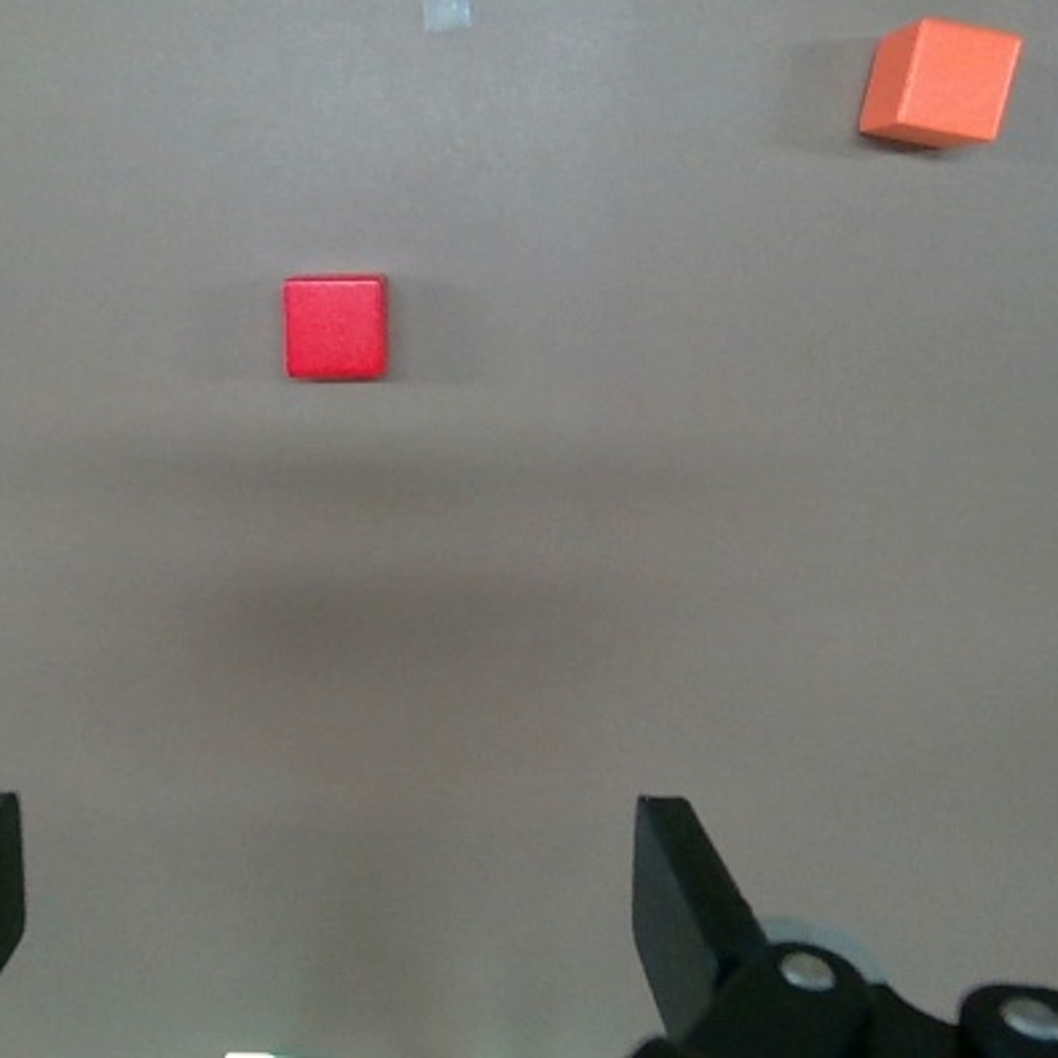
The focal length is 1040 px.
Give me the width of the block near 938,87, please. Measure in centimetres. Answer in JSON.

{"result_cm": 6.4}

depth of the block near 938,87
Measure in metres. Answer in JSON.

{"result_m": 0.483}

